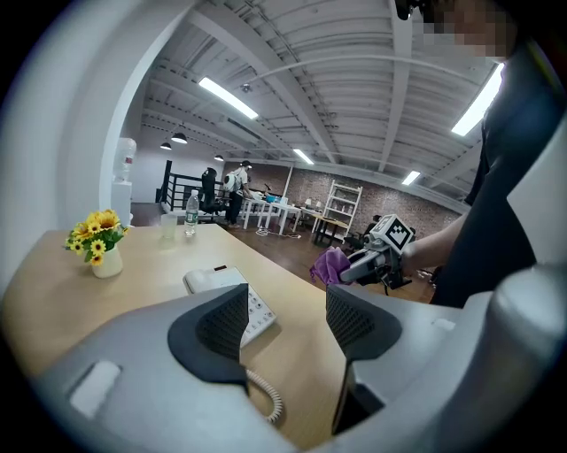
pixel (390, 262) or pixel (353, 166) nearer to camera pixel (390, 262)
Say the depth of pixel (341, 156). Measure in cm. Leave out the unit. 422
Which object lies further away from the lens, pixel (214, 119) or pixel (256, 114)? pixel (214, 119)
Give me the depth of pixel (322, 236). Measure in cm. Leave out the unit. 395
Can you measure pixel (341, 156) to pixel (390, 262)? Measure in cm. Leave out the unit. 502
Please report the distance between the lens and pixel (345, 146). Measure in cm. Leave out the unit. 345
